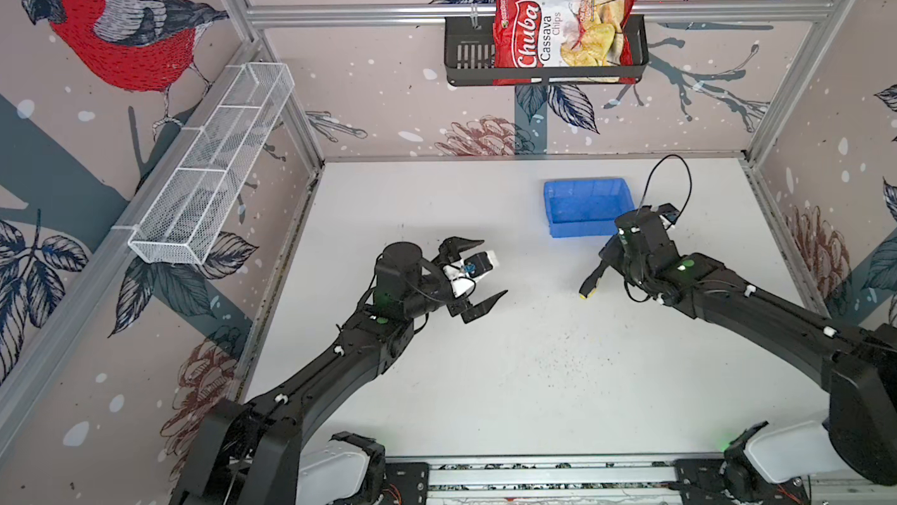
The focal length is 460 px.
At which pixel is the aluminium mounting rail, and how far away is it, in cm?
(463, 488), 75.8 cm
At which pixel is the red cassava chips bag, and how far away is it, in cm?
(534, 28), 89.2 cm
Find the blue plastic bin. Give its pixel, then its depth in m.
(575, 209), 1.106 m
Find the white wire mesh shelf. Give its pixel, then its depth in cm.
(190, 214), 72.5 cm
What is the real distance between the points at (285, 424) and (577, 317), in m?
0.617
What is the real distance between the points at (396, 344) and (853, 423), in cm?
52.0
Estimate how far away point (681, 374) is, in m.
0.873
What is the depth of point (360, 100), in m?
1.151
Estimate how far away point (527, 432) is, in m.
0.804
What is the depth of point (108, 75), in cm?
65.5
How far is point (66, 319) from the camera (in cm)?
55.2
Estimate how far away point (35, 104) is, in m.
0.554
